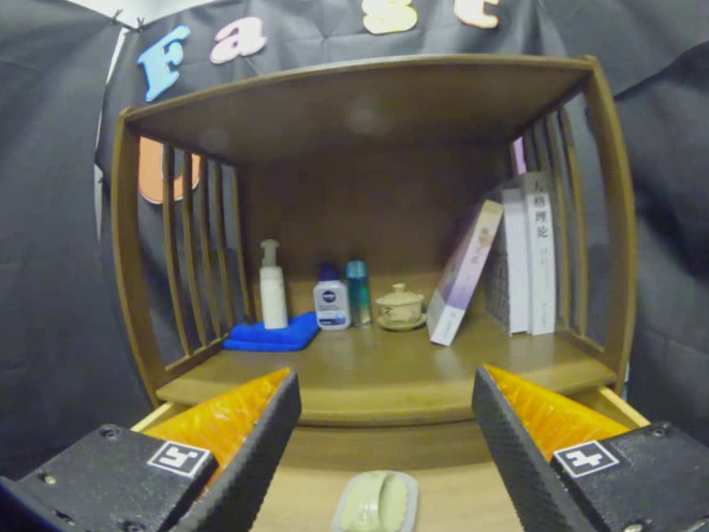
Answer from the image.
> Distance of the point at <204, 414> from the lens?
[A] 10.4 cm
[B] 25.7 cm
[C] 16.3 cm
A
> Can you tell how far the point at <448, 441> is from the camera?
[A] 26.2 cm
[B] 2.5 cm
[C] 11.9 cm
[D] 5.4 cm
A
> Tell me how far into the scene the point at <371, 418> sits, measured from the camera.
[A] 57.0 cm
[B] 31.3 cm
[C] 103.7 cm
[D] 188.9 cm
B
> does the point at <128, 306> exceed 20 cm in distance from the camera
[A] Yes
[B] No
A
